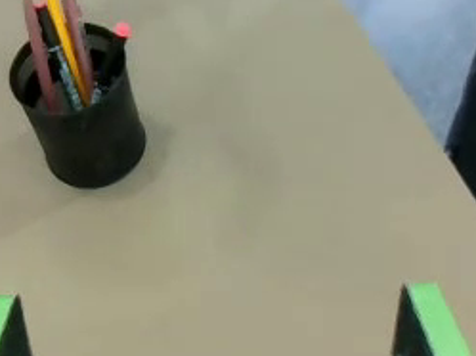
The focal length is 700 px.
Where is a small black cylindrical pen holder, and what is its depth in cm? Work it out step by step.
Position in the image: (92, 144)
Opposite edges: (32, 126), (130, 93)
Apparent size = √((130 − 32)² + (126 − 93)²) = 103 px
True size ≈ 7.1 cm
Distance = focal length × true size ÷ apparent size = 700 × 7.1 ÷ 103 = 48.3 cm
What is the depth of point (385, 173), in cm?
51.6
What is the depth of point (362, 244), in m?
0.483
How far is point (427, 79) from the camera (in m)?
1.743
